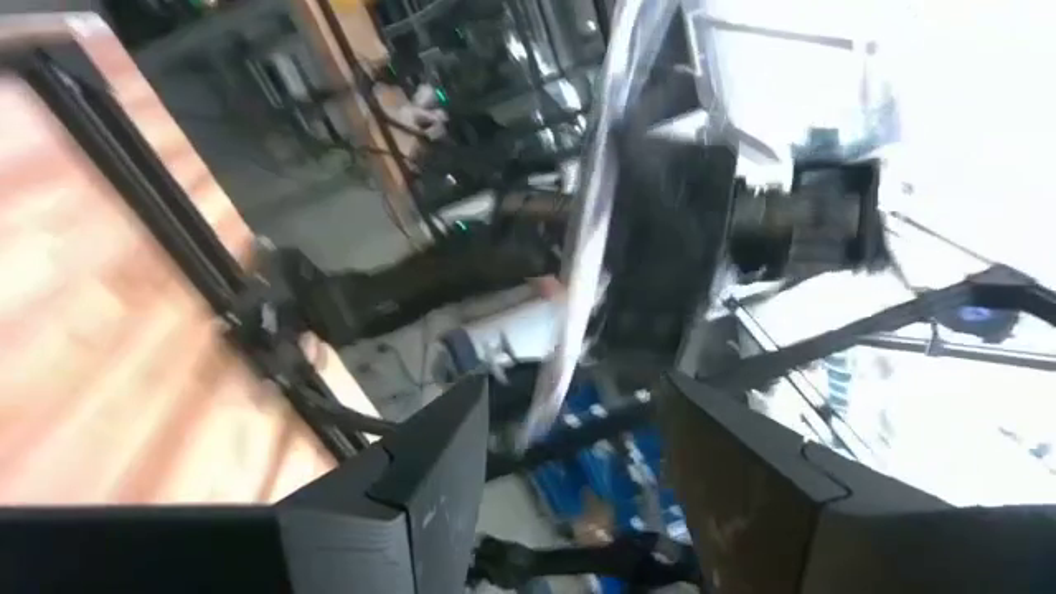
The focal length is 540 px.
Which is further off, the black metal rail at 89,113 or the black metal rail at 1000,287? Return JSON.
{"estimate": "black metal rail at 1000,287"}
